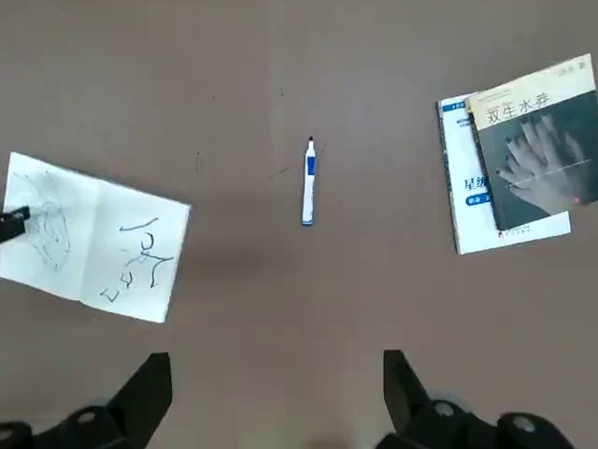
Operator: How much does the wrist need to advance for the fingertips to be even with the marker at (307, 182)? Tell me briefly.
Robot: Estimated 16.1 inches.
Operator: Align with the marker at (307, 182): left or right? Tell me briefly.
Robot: I'd say right.
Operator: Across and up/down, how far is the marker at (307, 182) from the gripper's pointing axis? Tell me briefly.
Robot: Shift 0.7 inches right and 2.9 inches up.
